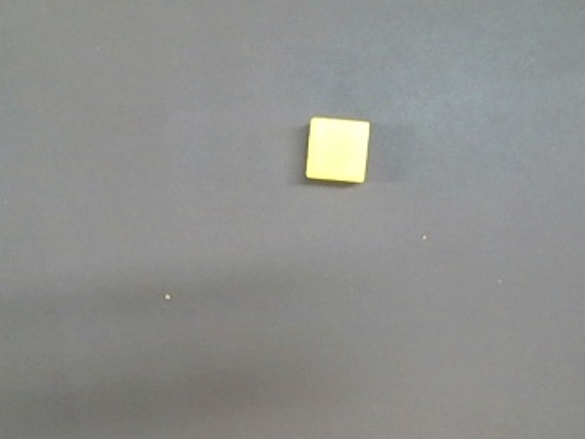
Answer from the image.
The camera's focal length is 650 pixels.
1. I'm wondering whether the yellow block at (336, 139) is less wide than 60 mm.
yes
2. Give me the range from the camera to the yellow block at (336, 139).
541 mm
